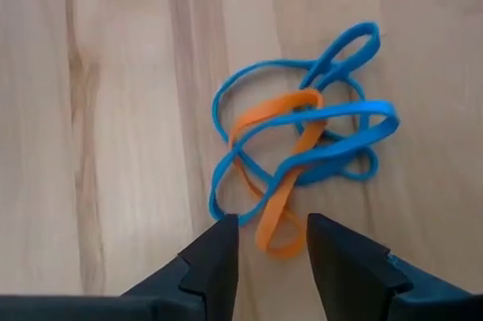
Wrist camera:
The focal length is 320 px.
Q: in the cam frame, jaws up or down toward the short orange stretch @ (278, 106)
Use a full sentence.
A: For pointing at the short orange stretch @ (278, 106), the required shift in the wrist image is up.
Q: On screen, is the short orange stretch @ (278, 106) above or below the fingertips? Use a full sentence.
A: The short orange stretch @ (278, 106) appears above the fingertips in the frame.
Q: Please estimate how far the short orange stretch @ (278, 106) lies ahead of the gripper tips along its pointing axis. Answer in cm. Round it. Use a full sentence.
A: Ignoring sideways offset, the short orange stretch @ (278, 106) is ahead of the fingertips along the gripper's axis by 3 cm.
